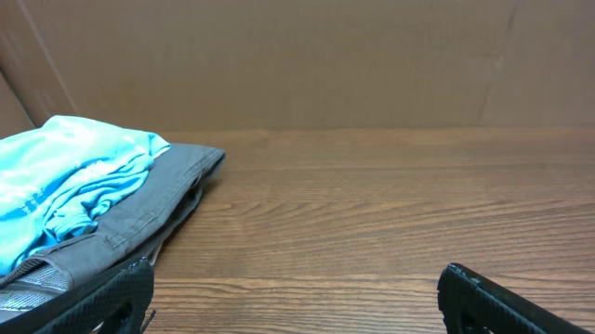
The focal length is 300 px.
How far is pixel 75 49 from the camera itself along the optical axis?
537 millimetres

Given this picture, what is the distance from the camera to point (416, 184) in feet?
1.445

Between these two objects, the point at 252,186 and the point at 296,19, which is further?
the point at 296,19

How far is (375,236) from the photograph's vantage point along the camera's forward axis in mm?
348

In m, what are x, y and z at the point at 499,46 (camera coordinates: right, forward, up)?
(0.358, 0.533, 0.217)

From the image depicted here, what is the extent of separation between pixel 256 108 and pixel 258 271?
367 mm

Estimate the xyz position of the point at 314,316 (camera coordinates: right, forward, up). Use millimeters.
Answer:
(14, 263, -130)

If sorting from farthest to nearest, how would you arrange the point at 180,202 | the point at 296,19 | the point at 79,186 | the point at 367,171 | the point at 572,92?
the point at 572,92
the point at 296,19
the point at 367,171
the point at 180,202
the point at 79,186

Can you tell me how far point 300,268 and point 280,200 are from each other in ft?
0.391

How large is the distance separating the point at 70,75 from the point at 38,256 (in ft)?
1.623

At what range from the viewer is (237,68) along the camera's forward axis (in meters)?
0.552

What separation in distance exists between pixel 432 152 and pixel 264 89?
0.326m

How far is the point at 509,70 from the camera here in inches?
21.86

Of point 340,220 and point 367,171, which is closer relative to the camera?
point 340,220

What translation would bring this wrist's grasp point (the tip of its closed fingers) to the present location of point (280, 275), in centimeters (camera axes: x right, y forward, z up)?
(-1.8, 20.7, -7.4)

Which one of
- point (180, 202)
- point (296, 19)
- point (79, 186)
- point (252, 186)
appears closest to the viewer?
point (79, 186)

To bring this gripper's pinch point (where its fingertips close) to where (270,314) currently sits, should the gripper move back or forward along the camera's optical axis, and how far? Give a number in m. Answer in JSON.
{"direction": "forward", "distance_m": 0.170}

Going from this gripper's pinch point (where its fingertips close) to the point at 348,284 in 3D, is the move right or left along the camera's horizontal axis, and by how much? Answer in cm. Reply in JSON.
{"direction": "right", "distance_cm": 4.9}

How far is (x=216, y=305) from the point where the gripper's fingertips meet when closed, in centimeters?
21.4

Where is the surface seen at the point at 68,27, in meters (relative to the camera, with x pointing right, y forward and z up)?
(-0.400, 0.517, 0.244)

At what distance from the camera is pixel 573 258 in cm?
31.5

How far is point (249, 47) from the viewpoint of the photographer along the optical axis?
533 mm

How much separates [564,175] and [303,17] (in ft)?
1.571

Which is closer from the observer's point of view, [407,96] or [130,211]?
[130,211]

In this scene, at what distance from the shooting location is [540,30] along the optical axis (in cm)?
51.9

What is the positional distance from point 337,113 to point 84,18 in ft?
1.557

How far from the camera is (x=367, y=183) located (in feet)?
1.459
